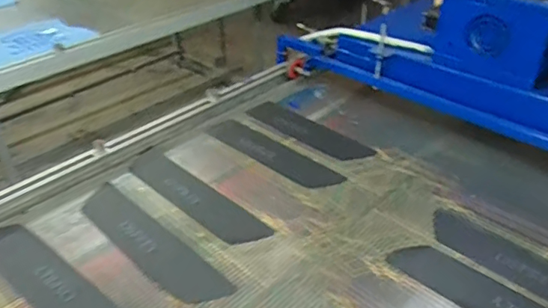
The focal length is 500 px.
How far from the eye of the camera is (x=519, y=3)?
119.7cm

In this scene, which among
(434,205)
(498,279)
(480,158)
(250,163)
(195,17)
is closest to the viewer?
(498,279)

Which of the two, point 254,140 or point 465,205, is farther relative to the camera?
point 254,140

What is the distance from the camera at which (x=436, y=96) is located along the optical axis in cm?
145.1

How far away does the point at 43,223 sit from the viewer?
3.837 ft

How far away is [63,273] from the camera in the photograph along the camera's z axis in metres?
1.005

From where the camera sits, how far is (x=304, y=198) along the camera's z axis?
3.899 feet

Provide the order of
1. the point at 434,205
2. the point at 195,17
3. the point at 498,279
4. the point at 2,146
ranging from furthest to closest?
the point at 195,17 > the point at 2,146 > the point at 434,205 > the point at 498,279

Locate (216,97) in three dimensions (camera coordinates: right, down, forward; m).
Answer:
(-0.178, -0.176, 1.553)

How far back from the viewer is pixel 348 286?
963 millimetres

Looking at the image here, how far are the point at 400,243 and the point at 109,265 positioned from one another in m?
0.611

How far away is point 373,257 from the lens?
1.029 meters

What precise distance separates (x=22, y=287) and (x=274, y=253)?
0.503 meters

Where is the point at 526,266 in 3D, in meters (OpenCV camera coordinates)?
(0.521, 0.232, 1.030)

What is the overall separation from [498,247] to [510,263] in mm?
42

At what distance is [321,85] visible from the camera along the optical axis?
5.527 ft

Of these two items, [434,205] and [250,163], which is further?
[250,163]

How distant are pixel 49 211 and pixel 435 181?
93.9cm

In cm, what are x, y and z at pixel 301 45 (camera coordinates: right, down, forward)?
(9.3, -36.8, 169.7)

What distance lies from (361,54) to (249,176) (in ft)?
1.858

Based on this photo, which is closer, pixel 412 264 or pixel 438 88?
pixel 412 264

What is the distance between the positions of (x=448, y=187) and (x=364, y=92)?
47.3 centimetres

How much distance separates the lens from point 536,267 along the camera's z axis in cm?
103.2
